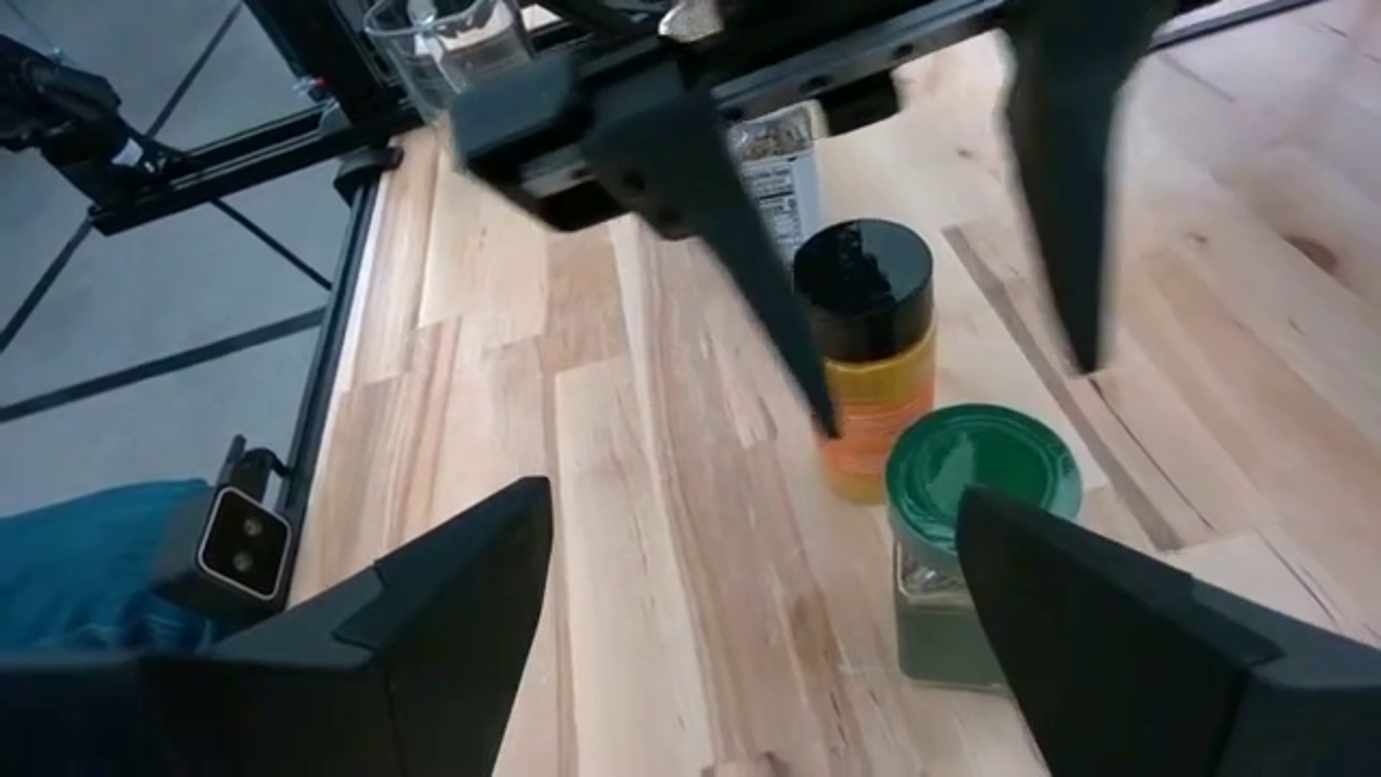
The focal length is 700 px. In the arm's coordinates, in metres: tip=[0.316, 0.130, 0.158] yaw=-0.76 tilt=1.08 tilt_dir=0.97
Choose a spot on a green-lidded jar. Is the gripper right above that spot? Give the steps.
Green-lidded jar: pixel (976, 443)
Spot straight below the gripper: (870, 759)
Offset right in the image ≈ 0.044 m
Offset up in the image ≈ 0.046 m
Image right, in the arm's axes = (cos(yaw), sin(yaw)) = (cos(-0.76), sin(-0.76)) = (0.725, -0.689)
Image up, in the arm's axes = (-sin(yaw), cos(yaw)) = (0.689, 0.725)
Move = offset right × image right + offset up × image up = 0.044 × (0.725, -0.689) + 0.046 × (0.689, 0.725) = (0.064, 0.003) m
New position = tip + move = (0.316, 0.130) + (0.064, 0.003) = (0.380, 0.133) m
Length of the move = √(0.064² + 0.003²) = 0.064 m
Lined up (within 0.02 m)? 0.064 ≥ 0.02, so no
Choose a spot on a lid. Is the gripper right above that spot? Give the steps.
Lid: pixel (859, 266)
Spot straight below the gripper: (870, 759)
Offset right in the image ≈ 0.025 m
Offset up in the image ≈ 0.104 m
Image right, in the arm's axes = (cos(yaw), sin(yaw)) = (cos(-0.76), sin(-0.76)) = (0.725, -0.689)
Image up, in the arm's axes = (-sin(yaw), cos(yaw)) = (0.689, 0.725)
Move = offset right × image right + offset up × image up = 0.025 × (0.725, -0.689) + 0.104 × (0.689, 0.725) = (0.090, 0.058) m
New position = tip + move = (0.316, 0.130) + (0.090, 0.058) = (0.406, 0.188) m
Length of the move = √(0.090² + 0.058²) = 0.107 m
Lined up (within 0.02 m)? 0.107 ≥ 0.02, so no
